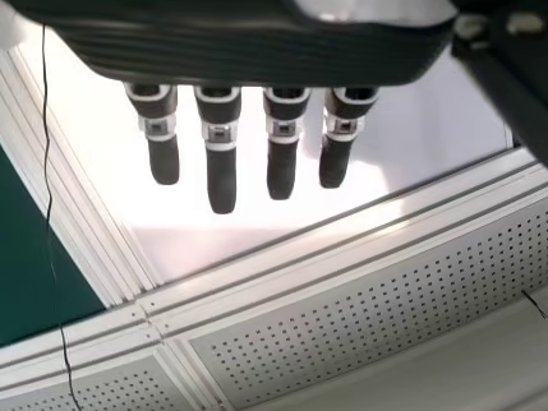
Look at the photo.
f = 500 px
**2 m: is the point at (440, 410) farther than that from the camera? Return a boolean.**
False

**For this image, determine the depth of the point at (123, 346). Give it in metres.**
0.849 m

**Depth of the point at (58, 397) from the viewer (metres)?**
0.899 m

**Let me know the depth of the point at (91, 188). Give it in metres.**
0.705 m

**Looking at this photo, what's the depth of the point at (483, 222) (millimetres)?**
870 mm

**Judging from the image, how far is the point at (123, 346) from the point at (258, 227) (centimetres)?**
33.2 cm

